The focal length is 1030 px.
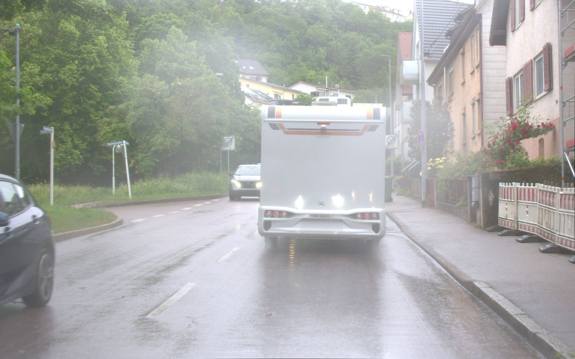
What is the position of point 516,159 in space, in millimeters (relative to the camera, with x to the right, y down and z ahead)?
(6129, -435, 27249)

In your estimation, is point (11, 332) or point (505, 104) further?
point (505, 104)

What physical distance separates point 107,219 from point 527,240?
34.6 ft

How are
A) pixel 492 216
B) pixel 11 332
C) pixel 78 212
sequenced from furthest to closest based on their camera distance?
pixel 78 212, pixel 492 216, pixel 11 332

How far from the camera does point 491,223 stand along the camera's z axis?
24002 mm

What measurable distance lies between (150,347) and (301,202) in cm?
924

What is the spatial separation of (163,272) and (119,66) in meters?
48.5

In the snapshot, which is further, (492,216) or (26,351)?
(492,216)

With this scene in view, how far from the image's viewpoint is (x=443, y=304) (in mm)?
11359

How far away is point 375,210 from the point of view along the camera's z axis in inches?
690

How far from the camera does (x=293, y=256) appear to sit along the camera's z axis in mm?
17449

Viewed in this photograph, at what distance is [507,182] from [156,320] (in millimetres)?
15239

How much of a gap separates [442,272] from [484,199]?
1017 centimetres

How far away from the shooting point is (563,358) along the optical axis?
7.55m

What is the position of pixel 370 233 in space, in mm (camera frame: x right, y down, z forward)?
(1443, 983, 17491)

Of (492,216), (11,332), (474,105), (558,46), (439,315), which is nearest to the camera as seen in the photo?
(11,332)

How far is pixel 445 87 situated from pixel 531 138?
102 ft

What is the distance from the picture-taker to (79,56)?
59.6 meters

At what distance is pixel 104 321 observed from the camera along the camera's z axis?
32.3ft

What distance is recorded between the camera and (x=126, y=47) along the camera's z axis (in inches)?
2444

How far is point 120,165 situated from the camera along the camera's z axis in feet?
226

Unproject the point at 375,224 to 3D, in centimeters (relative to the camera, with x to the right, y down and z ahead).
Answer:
(152, 82, 1749)

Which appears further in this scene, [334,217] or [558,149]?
[558,149]
